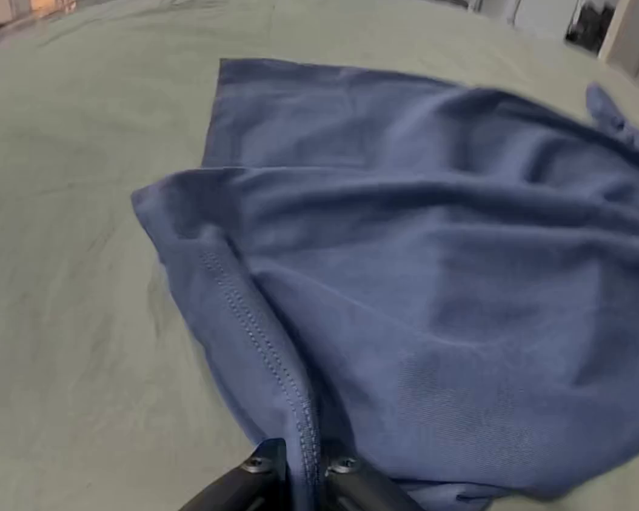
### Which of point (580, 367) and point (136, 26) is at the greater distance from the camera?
Point (136, 26)

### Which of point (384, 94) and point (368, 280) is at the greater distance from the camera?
Point (384, 94)

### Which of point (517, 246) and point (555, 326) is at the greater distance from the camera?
Point (517, 246)

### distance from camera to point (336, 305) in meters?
0.128 m

